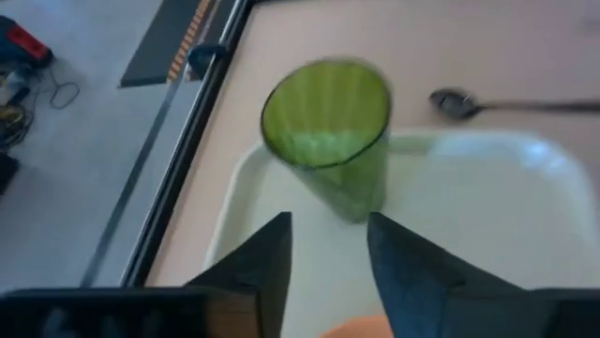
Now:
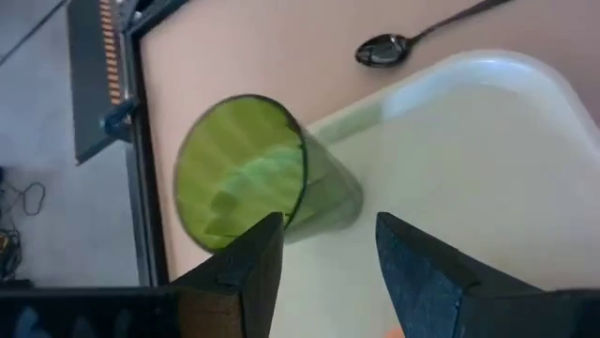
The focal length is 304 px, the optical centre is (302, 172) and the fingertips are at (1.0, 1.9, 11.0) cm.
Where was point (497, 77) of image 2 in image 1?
[541, 162]
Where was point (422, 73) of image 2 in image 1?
[481, 131]
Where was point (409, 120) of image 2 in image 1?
[451, 164]
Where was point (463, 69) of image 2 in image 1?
[516, 144]
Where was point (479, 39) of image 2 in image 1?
[540, 129]
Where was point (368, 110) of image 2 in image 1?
[422, 141]
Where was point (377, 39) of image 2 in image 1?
[453, 93]
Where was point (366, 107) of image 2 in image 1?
[421, 137]
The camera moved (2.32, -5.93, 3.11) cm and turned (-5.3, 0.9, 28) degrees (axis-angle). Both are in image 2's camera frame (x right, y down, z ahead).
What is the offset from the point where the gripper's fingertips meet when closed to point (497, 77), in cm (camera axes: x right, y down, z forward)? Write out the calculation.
Same point in image 1: (541, 162)
Lens distortion: small
Without the rotation = (541, 162) rotated by (5.3, -0.9, -28) degrees = (500, 23)
Parallax in y = 23 - 77 = -54 px
Pixels from centre = 23 - 172 = -149 px
Depth = (focal length · move down - pixels from centre · move ahead) / parallax = (304 · (-5.93) - (-149) · 3.11) / (-54) = (-1802.72 - (-463.39)) / (-54) = -1339.33 / (-54) = 24.8 cm
Right of the camera ≈ 16.1 cm
Down from the camera ≈ -7.9 cm
From the fingertips = (right, down, depth) - fingertips = (16.1, -7.9, 24.8) - (1.0, 1.9, 11.0) = (15.1, -9.8, 13.8) cm
Between the fingers? no
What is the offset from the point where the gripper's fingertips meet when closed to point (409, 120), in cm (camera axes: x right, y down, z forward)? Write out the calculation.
Same point in image 1: (451, 164)
Lens distortion: small
Without the rotation = (451, 164) rotated by (5.3, -0.9, -28) degrees = (420, 68)
Parallax in y = 68 - 120 = -52 px
Pixels from centre = 68 - 172 = -104 px
Depth = (focal length · move down - pixels from centre · move ahead) / parallax = (304 · (-5.93) - (-104) · 3.11) / (-52) = (-1802.72 - (-323.44)) / (-52) = -1479.28 / (-52) = 28.4 cm
Right of the camera = (x - centre x) · depth / focal length = (409 - 302) · 28.4 / 304 = 10.0 cm
Down from the camera = (y - centre y) · depth / focal length = (120 - 172) · 28.4 / 304 = -4.9 cm
From the fingertips = (right, down, depth) - fingertips = (10.0, -4.9, 28.4) - (1.0, 1.9, 11.0) = (9.0, -6.8, 17.4) cm
Between the fingers? no
